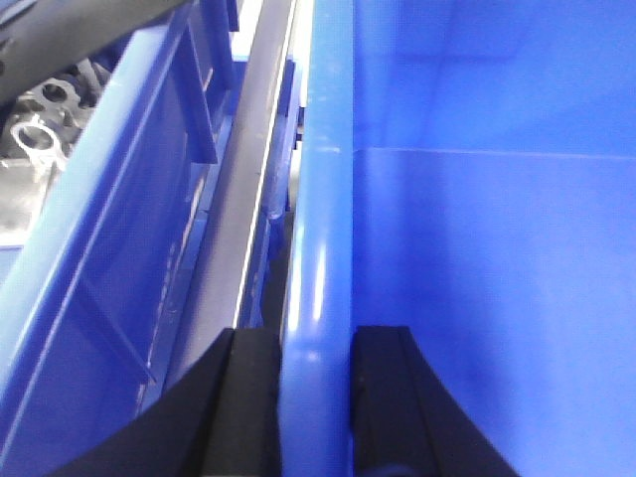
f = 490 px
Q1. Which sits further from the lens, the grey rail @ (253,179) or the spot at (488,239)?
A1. The grey rail @ (253,179).

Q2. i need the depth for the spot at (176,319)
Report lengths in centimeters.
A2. 31.1cm.

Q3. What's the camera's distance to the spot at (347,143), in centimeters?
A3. 15.3cm.

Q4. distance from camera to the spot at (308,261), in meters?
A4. 0.127m.

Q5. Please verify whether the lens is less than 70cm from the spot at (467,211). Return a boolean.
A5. True

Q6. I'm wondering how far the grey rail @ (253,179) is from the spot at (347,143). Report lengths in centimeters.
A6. 23.1cm.

